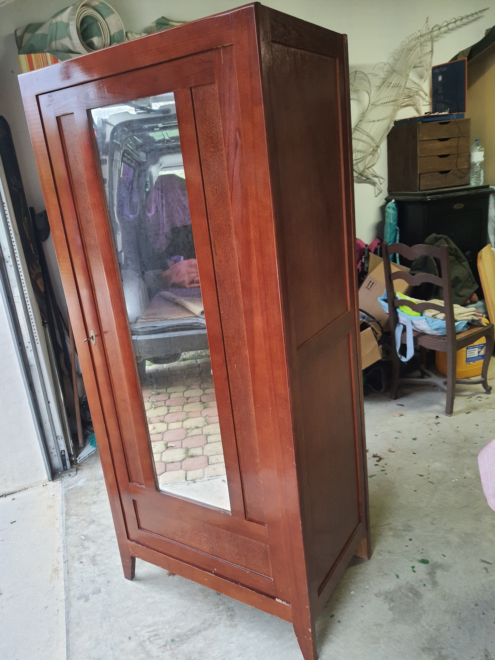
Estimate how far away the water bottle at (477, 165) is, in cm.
338.5
